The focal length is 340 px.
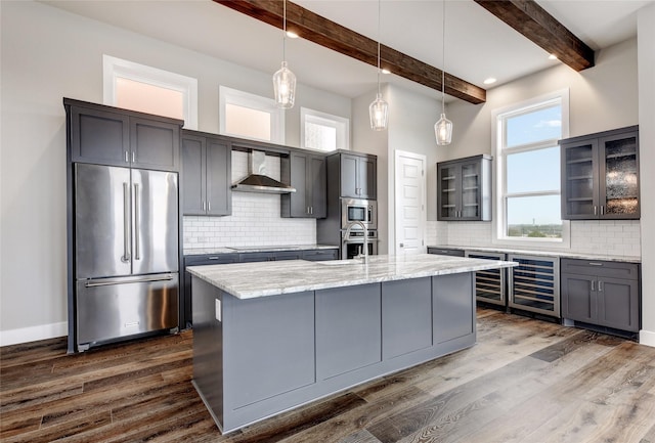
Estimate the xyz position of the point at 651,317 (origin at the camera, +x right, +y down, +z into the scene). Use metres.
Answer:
(3.35, 1.00, 3.49)

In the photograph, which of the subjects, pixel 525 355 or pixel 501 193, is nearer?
pixel 525 355

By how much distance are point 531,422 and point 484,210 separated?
12.7 feet

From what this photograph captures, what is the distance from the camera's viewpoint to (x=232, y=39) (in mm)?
4262

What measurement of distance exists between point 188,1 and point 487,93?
15.5ft

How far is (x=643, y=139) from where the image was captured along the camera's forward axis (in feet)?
11.8

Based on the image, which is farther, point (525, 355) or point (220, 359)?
point (525, 355)

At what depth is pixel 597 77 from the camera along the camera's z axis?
4418 mm

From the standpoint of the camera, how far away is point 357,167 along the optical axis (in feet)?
18.1

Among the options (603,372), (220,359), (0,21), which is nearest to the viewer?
(220,359)

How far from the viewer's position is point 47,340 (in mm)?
3648

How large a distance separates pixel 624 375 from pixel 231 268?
11.0 feet

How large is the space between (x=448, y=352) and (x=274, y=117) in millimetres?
4100

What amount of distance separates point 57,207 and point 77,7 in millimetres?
2194

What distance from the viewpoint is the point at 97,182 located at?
3416mm

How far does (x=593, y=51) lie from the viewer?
14.5 feet

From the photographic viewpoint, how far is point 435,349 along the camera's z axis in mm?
3115

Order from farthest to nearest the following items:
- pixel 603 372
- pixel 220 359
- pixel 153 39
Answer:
pixel 153 39 > pixel 603 372 > pixel 220 359

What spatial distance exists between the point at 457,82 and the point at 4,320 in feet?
21.5

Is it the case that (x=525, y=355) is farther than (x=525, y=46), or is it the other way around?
(x=525, y=46)

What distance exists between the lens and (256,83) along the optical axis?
5.15 m

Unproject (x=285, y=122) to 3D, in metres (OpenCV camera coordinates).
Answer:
(-0.68, -1.59, 5.41)

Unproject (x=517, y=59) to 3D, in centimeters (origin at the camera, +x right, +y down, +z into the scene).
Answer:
(266, -227, 473)
